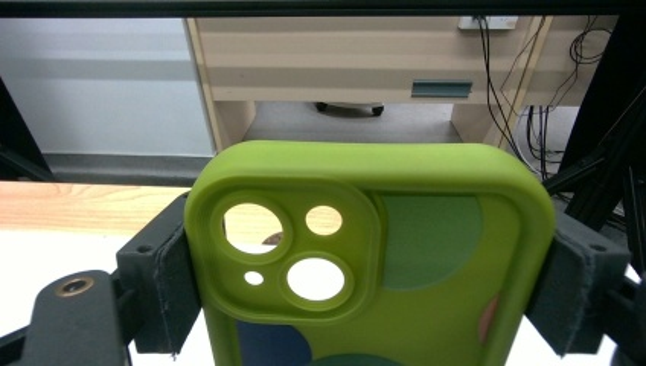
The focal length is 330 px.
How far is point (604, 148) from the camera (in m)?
0.959
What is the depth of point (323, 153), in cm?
7.1
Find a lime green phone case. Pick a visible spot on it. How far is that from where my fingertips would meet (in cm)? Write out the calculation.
Where the fingertips would meet: pixel (347, 207), depth ≈ 11.2 cm
Lime green phone case: pixel (433, 246), depth ≈ 7.4 cm
Ahead = object depth - fingertip depth = 7.4 - 11.2 = -3.8 cm
Right of the fingertips ≈ 1.6 cm
Down from the fingertips ≈ 0.6 cm
Straight-line distance = √(ahead² + right² + down²) = √((-3.8)² + 1.6² + 0.6²) = 4.2 cm
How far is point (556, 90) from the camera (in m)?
1.175
